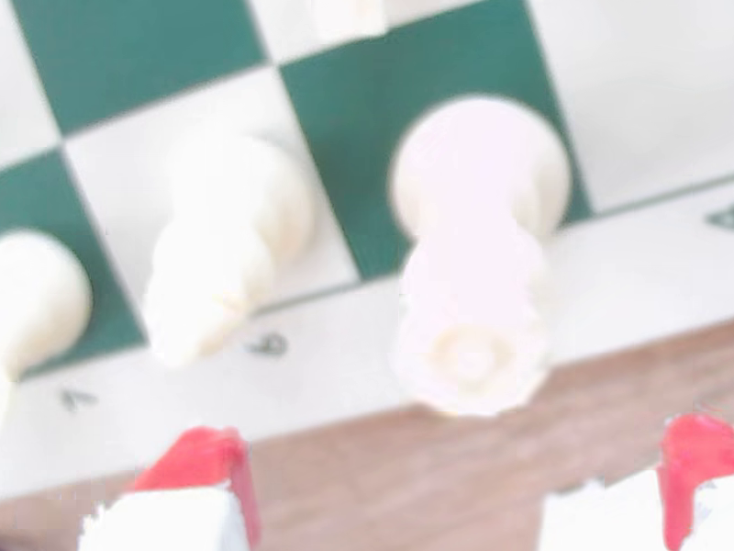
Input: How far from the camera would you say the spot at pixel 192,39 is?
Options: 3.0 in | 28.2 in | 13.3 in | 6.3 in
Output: 6.3 in
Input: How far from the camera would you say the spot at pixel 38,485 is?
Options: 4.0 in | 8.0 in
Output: 8.0 in
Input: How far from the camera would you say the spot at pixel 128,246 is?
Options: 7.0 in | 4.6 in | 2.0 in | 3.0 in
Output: 7.0 in
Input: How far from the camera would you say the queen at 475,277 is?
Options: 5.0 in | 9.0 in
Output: 5.0 in
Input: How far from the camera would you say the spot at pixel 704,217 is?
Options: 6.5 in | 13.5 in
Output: 6.5 in
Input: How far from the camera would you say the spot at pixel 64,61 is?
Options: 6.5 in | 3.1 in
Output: 6.5 in
